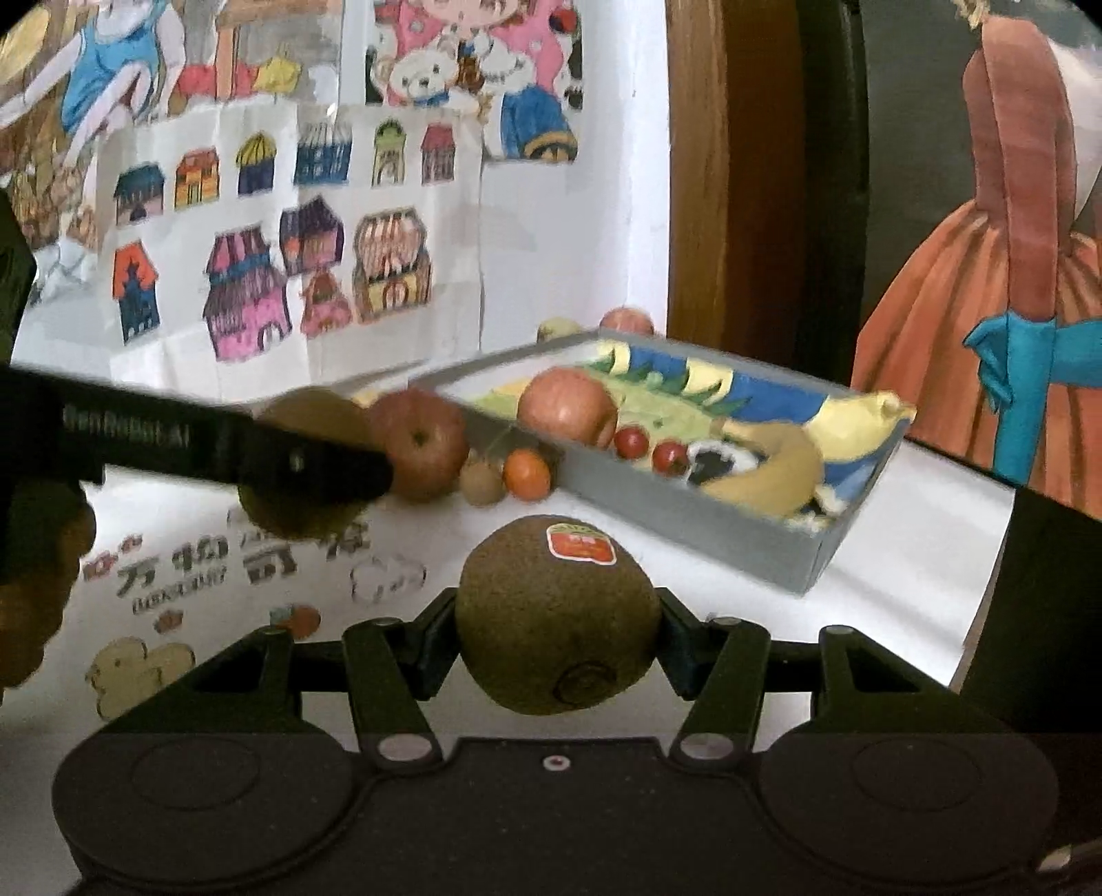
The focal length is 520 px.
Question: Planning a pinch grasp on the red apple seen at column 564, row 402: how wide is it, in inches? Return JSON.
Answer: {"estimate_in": 2.4}

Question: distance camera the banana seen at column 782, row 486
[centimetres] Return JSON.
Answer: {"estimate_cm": 26.9}

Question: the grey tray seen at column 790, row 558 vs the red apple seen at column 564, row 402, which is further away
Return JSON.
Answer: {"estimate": "red apple"}

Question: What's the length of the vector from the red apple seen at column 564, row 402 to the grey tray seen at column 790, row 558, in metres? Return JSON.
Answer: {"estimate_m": 0.164}

